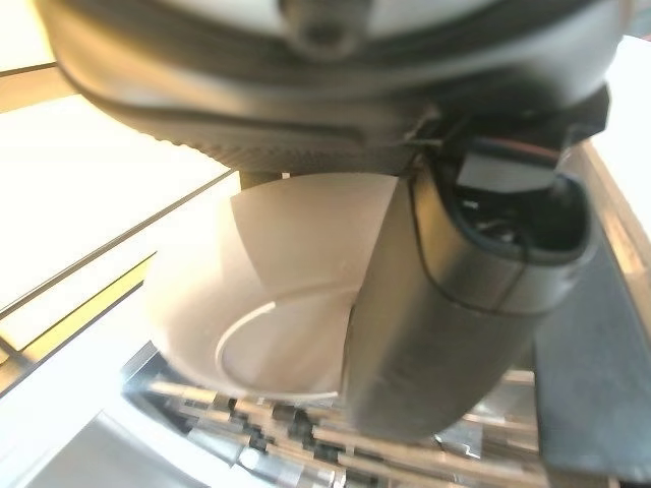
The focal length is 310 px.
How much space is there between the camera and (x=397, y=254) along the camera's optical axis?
6.1cm

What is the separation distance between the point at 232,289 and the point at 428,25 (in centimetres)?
8.2

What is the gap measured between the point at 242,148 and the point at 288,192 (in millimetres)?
20

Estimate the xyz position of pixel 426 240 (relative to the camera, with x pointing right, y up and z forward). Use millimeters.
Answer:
(15, 3, 53)

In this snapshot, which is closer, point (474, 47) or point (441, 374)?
point (474, 47)

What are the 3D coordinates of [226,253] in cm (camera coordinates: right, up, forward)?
(-3.5, 0.2, 9.6)

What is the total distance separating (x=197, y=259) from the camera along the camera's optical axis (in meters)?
0.101

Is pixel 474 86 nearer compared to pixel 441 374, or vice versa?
pixel 474 86

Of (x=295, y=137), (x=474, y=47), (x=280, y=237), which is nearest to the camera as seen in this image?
(x=474, y=47)

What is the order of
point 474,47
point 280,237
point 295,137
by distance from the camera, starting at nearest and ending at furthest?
point 474,47 < point 295,137 < point 280,237

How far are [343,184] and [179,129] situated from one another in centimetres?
4.0

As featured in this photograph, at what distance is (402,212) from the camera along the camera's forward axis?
2.37 inches

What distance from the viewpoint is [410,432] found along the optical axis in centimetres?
9.0

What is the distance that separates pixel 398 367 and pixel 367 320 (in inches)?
0.48

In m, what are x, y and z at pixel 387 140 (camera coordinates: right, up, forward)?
(0.009, 0.024, 0.061)

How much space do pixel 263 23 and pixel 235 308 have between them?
0.078 meters

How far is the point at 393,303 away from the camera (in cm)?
6.3

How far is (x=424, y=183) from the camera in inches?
2.15

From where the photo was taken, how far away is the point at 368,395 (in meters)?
0.080

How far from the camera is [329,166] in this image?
0.264 ft

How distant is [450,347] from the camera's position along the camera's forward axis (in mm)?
62

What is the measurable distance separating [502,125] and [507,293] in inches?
1.08

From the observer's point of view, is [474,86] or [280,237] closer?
[474,86]
